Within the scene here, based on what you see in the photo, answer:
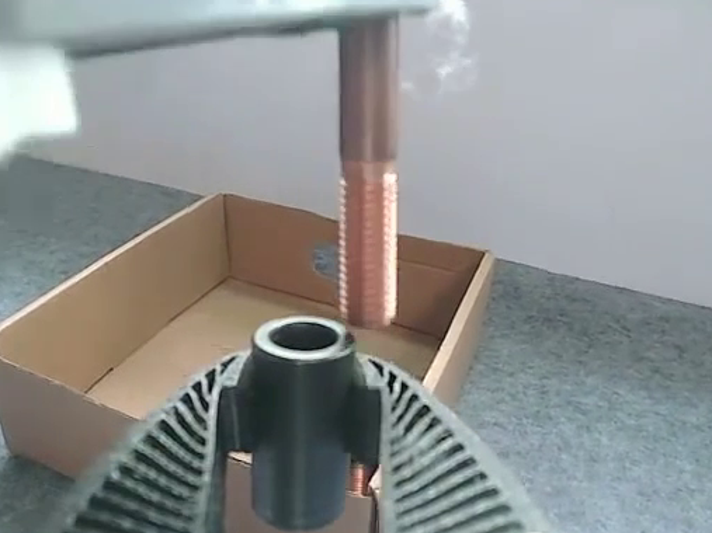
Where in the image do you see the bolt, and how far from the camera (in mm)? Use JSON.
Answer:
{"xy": [368, 195], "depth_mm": 86}

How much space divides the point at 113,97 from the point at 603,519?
0.495 metres

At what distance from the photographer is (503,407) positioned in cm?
34.7

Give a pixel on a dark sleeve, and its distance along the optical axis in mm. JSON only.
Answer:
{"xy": [299, 463], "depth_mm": 114}

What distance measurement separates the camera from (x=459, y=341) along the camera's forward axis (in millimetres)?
298

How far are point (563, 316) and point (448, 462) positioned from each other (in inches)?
13.88

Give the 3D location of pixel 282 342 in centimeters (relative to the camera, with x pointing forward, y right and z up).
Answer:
(12.2, -1.4, -1.4)

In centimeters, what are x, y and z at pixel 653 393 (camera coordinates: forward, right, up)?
(36.2, 16.6, -7.1)

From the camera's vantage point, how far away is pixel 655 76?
0.390 meters

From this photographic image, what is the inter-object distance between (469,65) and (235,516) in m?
0.318

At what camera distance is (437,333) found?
1.303ft

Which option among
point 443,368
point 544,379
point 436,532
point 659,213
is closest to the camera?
point 436,532

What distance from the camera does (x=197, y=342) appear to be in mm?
386

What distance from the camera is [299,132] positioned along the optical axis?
50.2 centimetres

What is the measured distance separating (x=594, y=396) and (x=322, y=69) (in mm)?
291

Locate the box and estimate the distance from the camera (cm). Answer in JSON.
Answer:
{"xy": [101, 321], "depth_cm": 34.3}

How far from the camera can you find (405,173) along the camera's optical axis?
0.484 meters

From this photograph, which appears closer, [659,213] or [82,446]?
[82,446]

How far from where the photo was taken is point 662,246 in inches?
17.08

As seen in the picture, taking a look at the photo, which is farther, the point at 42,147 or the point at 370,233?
the point at 42,147
